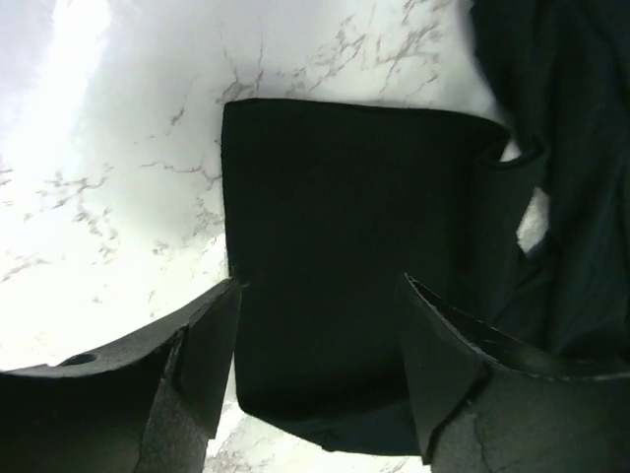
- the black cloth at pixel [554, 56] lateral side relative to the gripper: right
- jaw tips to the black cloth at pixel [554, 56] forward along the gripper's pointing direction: 7.8 cm
